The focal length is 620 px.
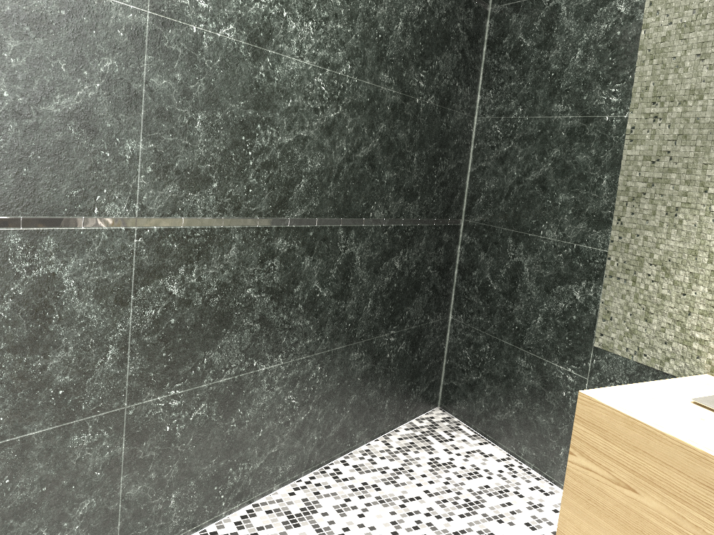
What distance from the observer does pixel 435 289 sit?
326 centimetres

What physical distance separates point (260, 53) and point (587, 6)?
1.46m

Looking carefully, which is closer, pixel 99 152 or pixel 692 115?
pixel 99 152

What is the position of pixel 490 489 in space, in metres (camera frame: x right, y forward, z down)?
(0.57, 2.62, 0.95)

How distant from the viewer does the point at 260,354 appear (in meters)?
2.31

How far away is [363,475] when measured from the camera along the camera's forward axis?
269cm

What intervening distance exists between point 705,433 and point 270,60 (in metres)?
1.72

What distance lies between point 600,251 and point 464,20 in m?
1.35

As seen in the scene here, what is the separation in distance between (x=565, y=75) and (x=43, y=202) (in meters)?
2.09

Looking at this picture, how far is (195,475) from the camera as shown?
7.15 ft

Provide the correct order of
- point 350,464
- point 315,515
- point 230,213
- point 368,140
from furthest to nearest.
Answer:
point 350,464 → point 368,140 → point 315,515 → point 230,213

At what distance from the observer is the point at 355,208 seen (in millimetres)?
2596

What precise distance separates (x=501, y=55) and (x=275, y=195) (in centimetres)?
156

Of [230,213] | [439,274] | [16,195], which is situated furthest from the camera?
[439,274]

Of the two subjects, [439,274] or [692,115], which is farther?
[439,274]

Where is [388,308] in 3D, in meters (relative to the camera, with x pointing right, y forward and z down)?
(0.15, 2.93, 0.19)

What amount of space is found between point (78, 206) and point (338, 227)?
1.04 metres

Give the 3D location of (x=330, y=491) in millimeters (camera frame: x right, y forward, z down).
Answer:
(-101, 2547, 895)

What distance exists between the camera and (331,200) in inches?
97.1

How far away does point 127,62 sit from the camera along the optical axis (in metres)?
1.73

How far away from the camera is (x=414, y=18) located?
8.79 feet

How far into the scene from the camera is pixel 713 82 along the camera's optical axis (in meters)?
2.02

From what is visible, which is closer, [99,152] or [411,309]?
[99,152]
